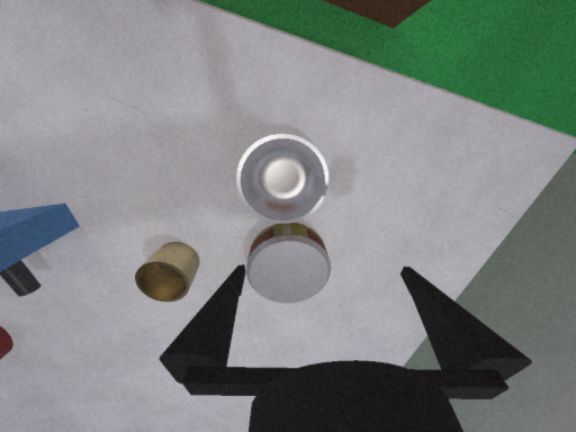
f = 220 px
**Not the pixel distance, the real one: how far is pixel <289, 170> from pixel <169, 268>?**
170 mm.

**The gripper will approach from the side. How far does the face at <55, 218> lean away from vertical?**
0°.

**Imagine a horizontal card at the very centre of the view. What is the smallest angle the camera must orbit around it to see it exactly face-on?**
25°.

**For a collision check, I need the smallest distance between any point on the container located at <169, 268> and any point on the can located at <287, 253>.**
54 mm.

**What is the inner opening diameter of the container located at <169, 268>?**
44 mm.

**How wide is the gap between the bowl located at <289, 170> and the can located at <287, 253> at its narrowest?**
8 mm.

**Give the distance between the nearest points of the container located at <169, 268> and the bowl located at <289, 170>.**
85 mm.

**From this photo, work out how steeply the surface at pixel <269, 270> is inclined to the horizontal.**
0°.

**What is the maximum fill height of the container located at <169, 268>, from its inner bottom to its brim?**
31 mm.

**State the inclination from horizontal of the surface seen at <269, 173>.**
0°.

